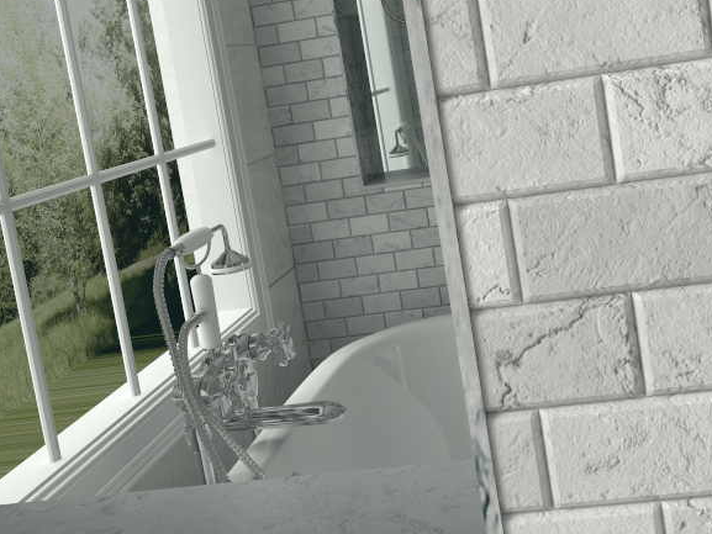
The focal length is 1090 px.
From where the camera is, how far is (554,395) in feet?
2.23

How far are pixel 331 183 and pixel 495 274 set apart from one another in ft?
0.77

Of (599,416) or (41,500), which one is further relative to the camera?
(41,500)

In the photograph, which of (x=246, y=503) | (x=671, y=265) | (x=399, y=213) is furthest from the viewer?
(x=246, y=503)

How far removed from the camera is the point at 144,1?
869 mm

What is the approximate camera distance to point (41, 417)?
0.97 meters

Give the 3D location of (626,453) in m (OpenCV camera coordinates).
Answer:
(0.17, 0.11, 0.68)

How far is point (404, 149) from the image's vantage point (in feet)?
2.79

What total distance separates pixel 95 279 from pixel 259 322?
14cm

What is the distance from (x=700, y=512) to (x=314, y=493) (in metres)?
0.35

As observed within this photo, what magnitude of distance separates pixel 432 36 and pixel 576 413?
0.82 feet

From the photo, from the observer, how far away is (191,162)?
2.92ft

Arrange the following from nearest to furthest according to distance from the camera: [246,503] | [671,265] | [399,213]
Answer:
[671,265] < [399,213] < [246,503]

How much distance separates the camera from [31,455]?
98 cm

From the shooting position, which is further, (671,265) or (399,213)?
(399,213)

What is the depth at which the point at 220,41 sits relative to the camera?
86 cm

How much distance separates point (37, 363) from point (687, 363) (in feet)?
1.83

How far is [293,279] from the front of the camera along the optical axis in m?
0.89

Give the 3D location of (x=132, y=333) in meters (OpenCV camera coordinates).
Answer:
(-0.18, 0.05, 0.93)

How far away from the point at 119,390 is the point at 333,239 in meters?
0.23

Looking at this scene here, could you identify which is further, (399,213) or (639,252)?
(399,213)

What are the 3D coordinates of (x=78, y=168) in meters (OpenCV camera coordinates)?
(-0.23, -0.08, 0.91)

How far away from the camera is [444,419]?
2.93 ft
